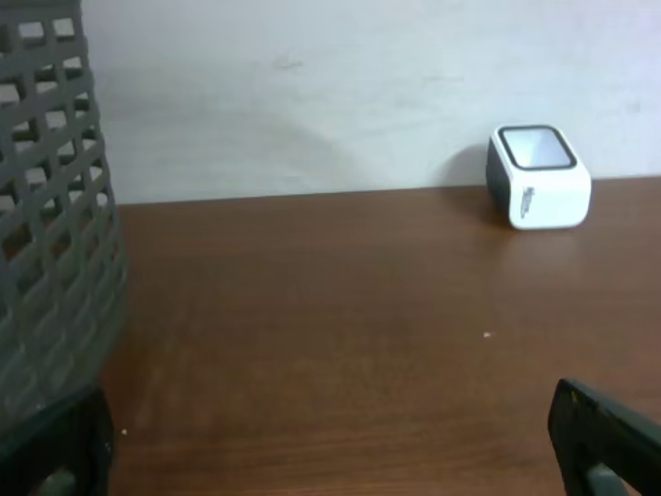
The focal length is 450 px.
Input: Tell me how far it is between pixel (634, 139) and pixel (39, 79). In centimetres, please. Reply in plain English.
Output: About 67.8 centimetres.
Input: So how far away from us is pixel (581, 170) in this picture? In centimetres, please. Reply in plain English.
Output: 48.9 centimetres or so.
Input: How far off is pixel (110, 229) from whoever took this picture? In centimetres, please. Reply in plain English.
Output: The camera is 35.3 centimetres from pixel (110, 229).
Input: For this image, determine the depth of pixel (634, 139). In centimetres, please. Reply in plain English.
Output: Approximately 60.1 centimetres.
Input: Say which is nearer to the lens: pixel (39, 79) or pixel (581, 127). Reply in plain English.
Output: Pixel (39, 79) sits closer.
